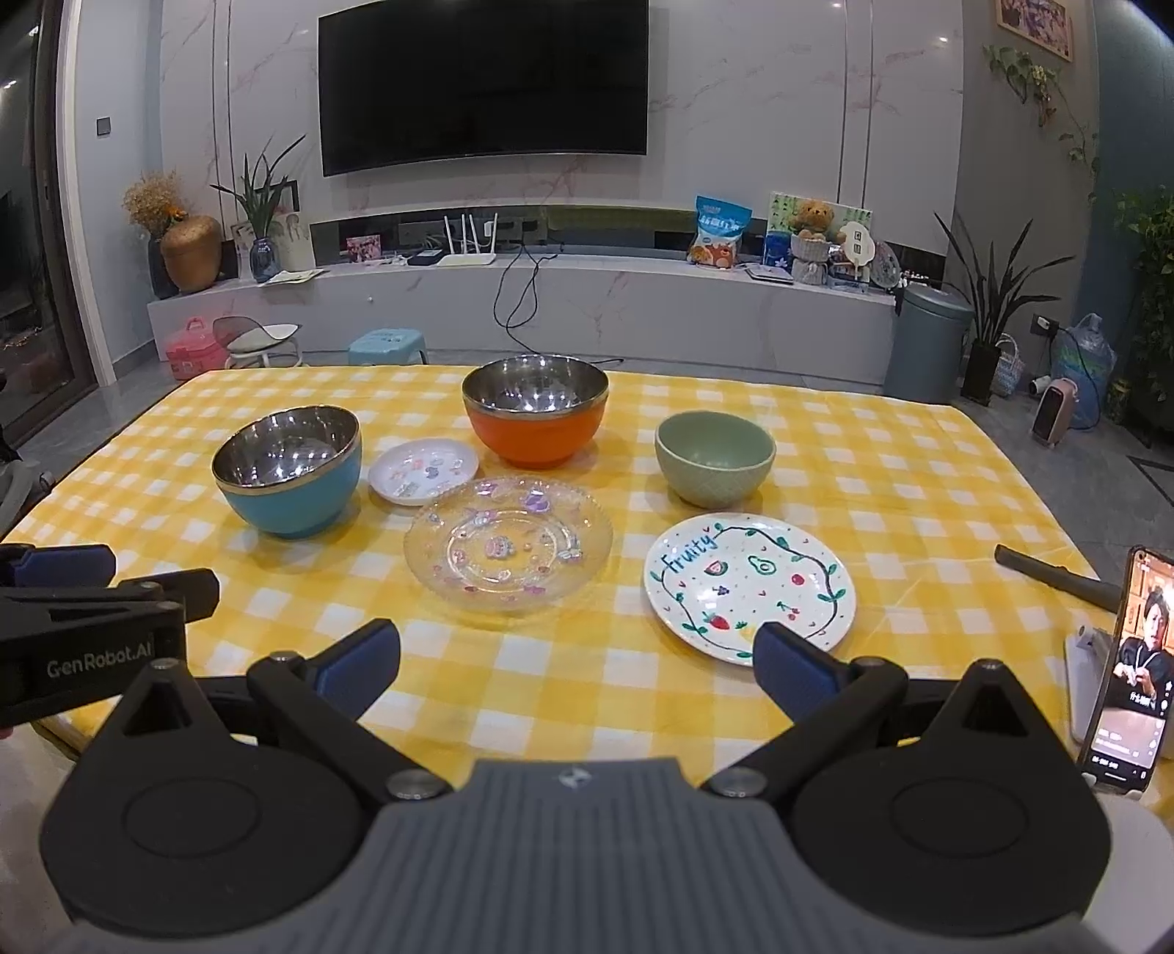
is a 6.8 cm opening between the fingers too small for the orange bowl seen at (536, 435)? yes
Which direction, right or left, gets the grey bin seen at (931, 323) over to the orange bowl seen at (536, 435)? left
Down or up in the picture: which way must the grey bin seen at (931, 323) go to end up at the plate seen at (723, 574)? down
